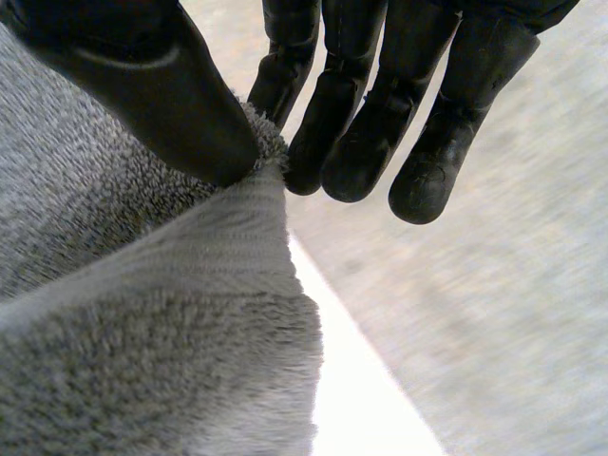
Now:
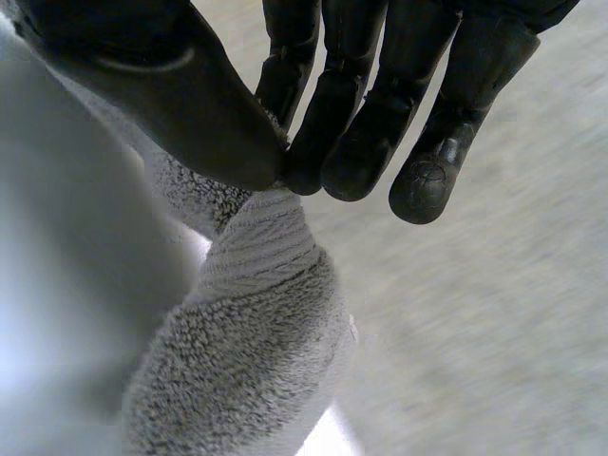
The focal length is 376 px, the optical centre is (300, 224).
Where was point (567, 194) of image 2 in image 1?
[580, 156]
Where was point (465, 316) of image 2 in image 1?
[483, 275]
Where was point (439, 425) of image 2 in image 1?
[463, 367]
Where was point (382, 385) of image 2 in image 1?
[412, 335]
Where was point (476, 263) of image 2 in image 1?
[492, 227]
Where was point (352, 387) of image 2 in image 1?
[387, 338]
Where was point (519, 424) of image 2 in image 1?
[533, 364]
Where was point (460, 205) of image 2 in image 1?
[476, 174]
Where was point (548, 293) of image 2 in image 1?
[560, 250]
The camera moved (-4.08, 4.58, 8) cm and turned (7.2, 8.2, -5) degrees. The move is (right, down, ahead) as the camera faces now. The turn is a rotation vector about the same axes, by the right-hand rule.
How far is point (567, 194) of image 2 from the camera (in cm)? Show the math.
Same point in image 1: (580, 156)
Lens distortion: small
Without the rotation = (580, 156) rotated by (-7.2, -8.2, 5) degrees = (504, 228)
Shift in x = 504 - 567 = -63 px
Pixels from centre = 504 - 300 = 204 px
Depth = (focal length · move right - pixels from centre · move ahead) / shift = (376 · (-4.08) - 204 · 8) / (-63) = (-1534.08 - 1632) / (-63) = -3166.08 / (-63) = 50.3 cm
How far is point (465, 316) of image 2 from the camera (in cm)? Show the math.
Same point in image 1: (483, 275)
Lens distortion: small
Without the rotation = (483, 275) rotated by (-7.2, -8.2, 5) degrees = (417, 333)
Shift in x = 417 - 465 = -48 px
Pixels from centre = 417 - 300 = 117 px
Depth = (focal length · move right - pixels from centre · move ahead) / shift = (376 · (-4.08) - 117 · 8) / (-48) = (-1534.08 - 936) / (-48) = -2470.08 / (-48) = 51.5 cm
